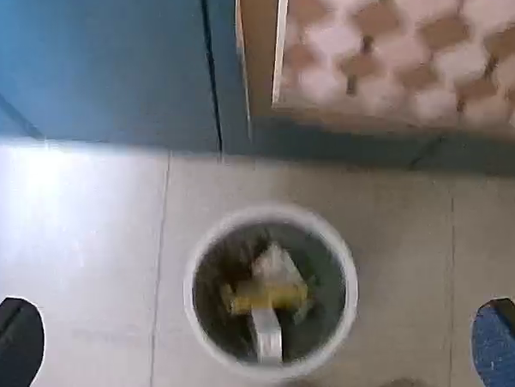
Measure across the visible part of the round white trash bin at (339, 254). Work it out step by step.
Actual size ≈ 24.9 cm
Edge pixels: (234, 365), (311, 212)
Size in pixels = √((311 − 234)² + (365 − 212)²) = 171 px
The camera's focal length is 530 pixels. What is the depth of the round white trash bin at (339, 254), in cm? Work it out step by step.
Distance = focal length × actual size / size in pixels = 530 × 24.9 / 171 = 77.2 cm
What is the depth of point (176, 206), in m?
1.020
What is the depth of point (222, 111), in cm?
71.2
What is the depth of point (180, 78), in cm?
60.6
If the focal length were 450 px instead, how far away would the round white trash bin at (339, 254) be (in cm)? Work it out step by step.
Distance = focal length × actual size / size in pixels = 450 × 24.9 / 171 = 65.5 cm
